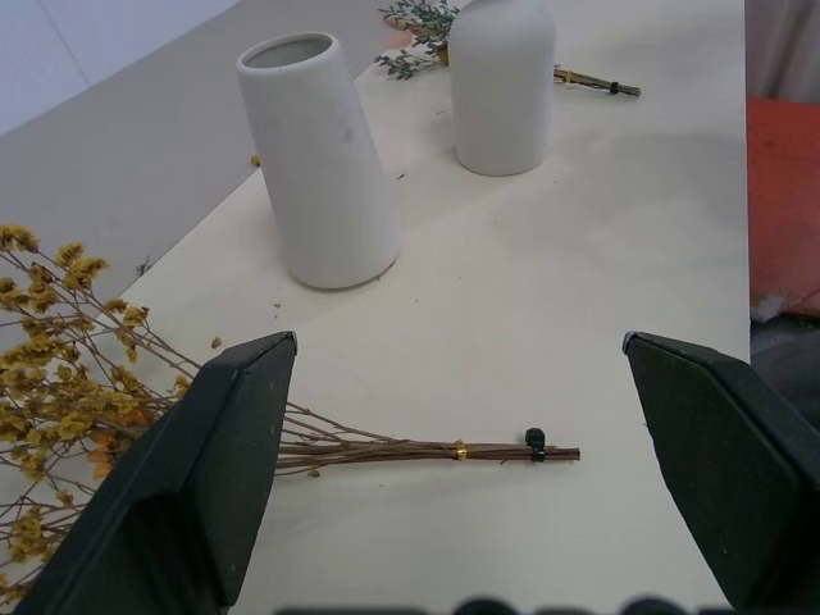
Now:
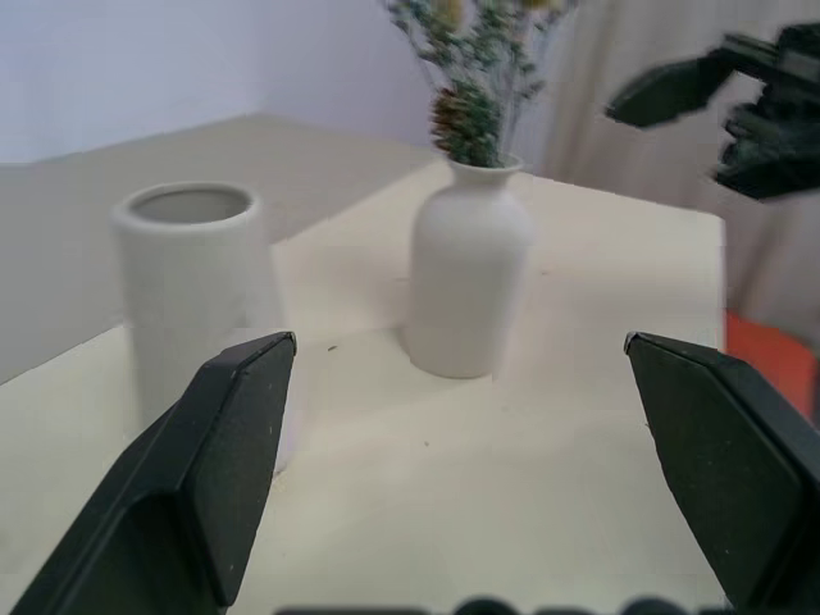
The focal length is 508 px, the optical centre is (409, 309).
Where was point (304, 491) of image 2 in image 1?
[410, 273]
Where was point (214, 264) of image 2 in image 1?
[319, 92]
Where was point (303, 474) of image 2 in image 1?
[406, 263]
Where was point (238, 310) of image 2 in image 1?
[341, 130]
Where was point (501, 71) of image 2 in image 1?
out of view
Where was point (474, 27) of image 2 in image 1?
out of view
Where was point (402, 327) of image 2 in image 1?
[451, 148]
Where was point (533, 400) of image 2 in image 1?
[575, 180]
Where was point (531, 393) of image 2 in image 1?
[572, 175]
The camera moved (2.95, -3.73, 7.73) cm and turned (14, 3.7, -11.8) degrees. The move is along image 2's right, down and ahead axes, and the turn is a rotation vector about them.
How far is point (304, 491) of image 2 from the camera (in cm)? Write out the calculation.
Match in image 1: (410, 273)
Lens distortion: small
Corrected for the turn = (410, 273) rotated by (-14, -3.7, 11.8) degrees = (372, 395)
Disparity in y = 395 - 491 = -96 px
Pixels from centre = 395 - 309 = 86 px
Depth = (focal length * move down - pixels from centre * move ahead) / disparity = (508 * (-3.73) - 86 * 7.73) / (-96) = (-1894.84 - 664.78) / (-96) = -2559.62 / (-96) = 26.7 cm
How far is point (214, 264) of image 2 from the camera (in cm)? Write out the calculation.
Match in image 1: (319, 92)
Lens distortion: small
Corrected for the turn = (319, 92) rotated by (-14, -3.7, 11.8) degrees = (324, 209)
Disparity in x = 324 - 214 = 110 px
Pixels from centre = 324 - 409 = -85 px
Depth = (focal length * move right - pixels from centre * move ahead) / disparity = (508 * 2.95 - (-85) * 7.73) / 110 = (1498.6 - (-657.05)) / 110 = 2155.65 / 110 = 19.6 cm
